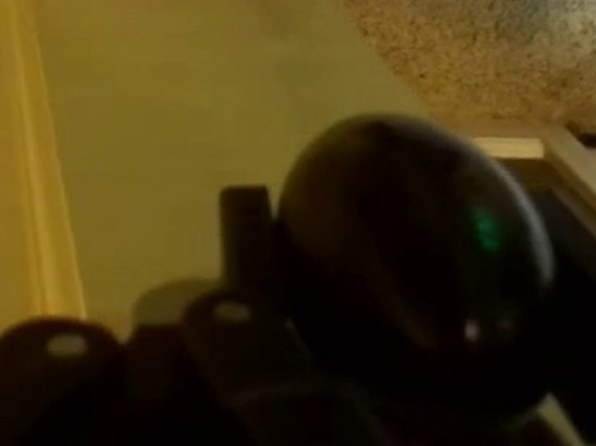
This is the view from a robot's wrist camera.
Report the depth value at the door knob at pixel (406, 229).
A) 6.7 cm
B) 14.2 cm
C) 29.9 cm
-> B
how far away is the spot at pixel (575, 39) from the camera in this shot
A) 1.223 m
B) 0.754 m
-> A
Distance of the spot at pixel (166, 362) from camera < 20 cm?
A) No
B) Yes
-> B
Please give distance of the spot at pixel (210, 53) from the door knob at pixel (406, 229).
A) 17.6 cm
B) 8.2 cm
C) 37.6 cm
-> A
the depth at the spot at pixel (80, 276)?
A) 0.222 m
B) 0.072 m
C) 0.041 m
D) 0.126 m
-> A
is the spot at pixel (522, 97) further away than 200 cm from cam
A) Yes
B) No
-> B
